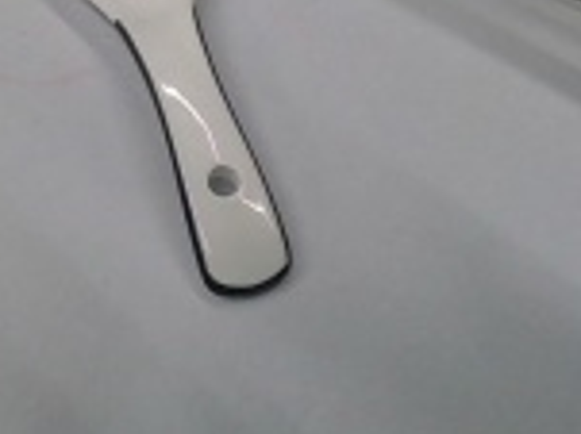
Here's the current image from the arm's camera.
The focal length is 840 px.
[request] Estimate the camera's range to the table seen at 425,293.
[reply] Maybe 16.2 cm.
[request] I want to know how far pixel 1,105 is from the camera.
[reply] 18.0 cm or so.
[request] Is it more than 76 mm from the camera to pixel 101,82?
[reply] Yes.
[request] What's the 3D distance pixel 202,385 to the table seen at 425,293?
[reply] ~4.5 cm
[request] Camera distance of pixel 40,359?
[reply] Pixel 40,359 sits about 14.9 cm away.
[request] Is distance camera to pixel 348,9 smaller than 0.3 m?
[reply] Yes.
